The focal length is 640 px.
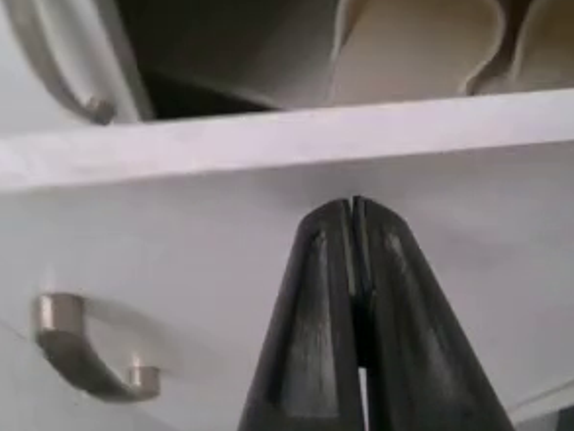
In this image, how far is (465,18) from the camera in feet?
1.151

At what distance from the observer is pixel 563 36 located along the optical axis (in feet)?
1.154

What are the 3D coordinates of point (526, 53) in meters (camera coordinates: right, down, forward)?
(0.130, -0.088, 0.354)

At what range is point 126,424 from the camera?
38.67 inches

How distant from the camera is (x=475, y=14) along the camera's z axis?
348 mm

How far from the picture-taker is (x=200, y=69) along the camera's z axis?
0.368 m

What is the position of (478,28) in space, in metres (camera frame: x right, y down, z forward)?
(0.103, -0.101, 0.352)

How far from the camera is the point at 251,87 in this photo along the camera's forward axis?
0.364 metres

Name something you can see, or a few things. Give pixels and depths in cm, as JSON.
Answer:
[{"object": "beige slippers", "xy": [418, 12], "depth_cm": 35.7}]

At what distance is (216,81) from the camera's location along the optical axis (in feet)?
1.195

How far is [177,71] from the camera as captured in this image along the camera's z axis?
36.8 centimetres
